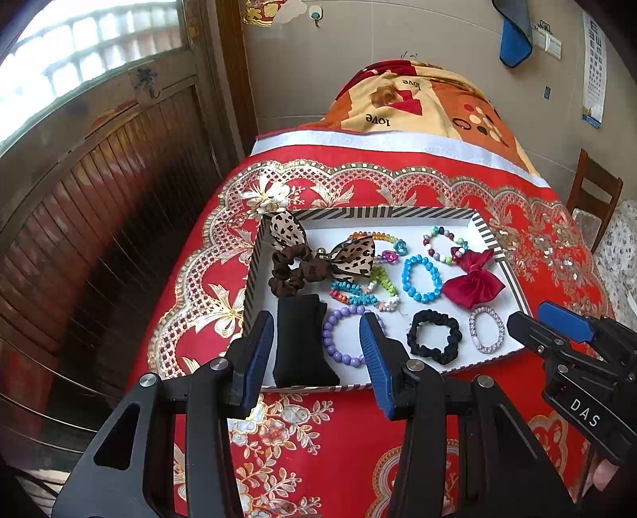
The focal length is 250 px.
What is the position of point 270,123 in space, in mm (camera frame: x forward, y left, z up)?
(724, 149, 463)

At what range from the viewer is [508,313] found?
244mm

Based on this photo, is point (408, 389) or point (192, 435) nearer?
point (192, 435)

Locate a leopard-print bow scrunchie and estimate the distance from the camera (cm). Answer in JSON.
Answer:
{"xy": [319, 263], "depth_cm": 27.8}

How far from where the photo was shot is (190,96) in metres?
0.423

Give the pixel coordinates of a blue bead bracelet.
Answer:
[421,279]

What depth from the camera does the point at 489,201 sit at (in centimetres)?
37.1

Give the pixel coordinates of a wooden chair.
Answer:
(600,205)

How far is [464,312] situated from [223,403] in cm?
28.2

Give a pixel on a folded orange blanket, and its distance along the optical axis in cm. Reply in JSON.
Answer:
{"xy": [418, 100], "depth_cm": 43.6}

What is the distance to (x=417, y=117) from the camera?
425mm

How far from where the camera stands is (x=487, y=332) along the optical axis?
0.759 ft

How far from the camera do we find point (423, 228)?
344 mm

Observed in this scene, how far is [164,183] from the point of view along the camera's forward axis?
423 mm

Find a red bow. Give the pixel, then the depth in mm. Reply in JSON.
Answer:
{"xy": [474, 279], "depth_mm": 261}

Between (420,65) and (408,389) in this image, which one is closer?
(408,389)

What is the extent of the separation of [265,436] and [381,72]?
78.7 centimetres

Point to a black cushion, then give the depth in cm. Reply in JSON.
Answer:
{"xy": [303, 343], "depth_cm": 20.4}

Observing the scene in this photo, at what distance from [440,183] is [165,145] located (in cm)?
53.9

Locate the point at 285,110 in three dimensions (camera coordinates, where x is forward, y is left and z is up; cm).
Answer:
(68.5, 9.6, 48.6)

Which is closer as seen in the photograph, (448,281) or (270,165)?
(448,281)

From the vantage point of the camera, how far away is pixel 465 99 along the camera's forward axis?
0.470 metres

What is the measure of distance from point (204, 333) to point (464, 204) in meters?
0.450
